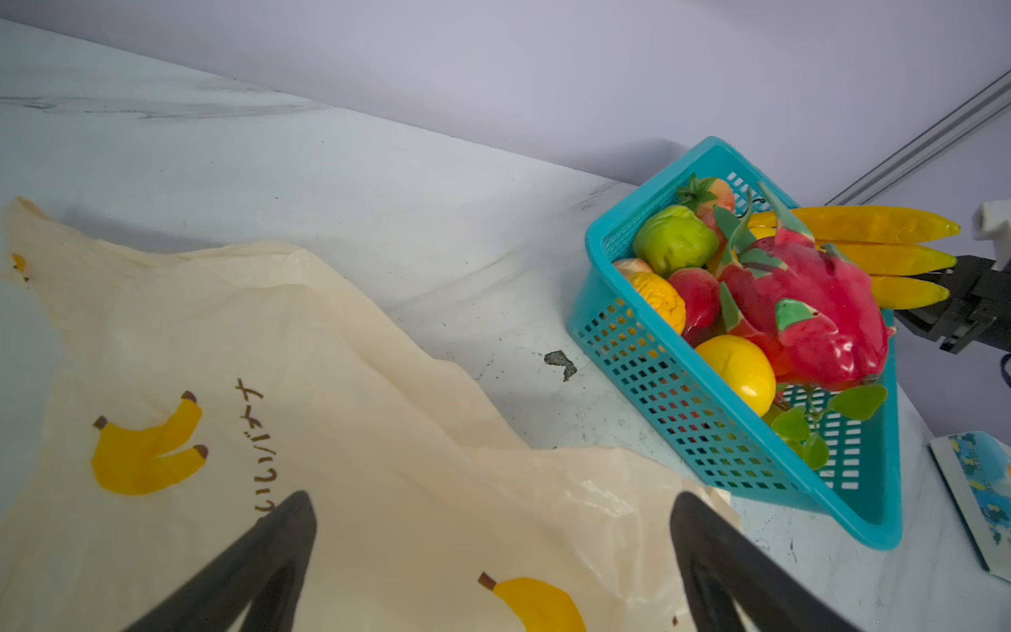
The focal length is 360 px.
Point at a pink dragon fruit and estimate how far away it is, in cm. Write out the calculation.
Pixel: (795, 293)
Edges: (751, 340), (839, 251)
Size in pixels = sqrt((839 - 751)**2 + (340 - 251)**2) = 125 px
Physical size ~ 9.5 cm
Depth = focal length * physical size / size in pixels = 360 * 9.5 / 125 = 27.4 cm
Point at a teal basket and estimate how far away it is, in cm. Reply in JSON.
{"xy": [721, 437], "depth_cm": 26.2}
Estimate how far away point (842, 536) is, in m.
0.341
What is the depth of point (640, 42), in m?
0.391
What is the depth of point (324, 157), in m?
0.341
